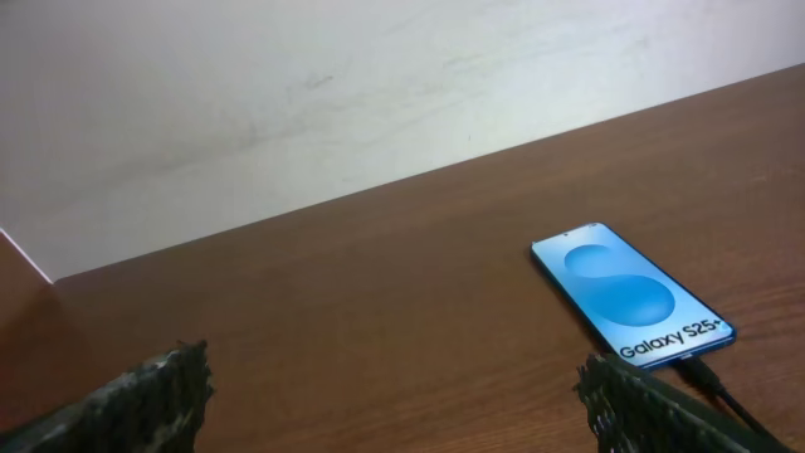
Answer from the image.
Could you tell me how long the phone at (652, 321) is in the real world in cm? Reply in plain English.
=> In the real world, the longest dimension of the phone at (652, 321) is about 15.5 cm.
Work out how far the phone at (652, 321) is from the camera's viewpoint. (in cm) Reply in plain English.
=> The phone at (652, 321) sits 28.1 cm from the camera.
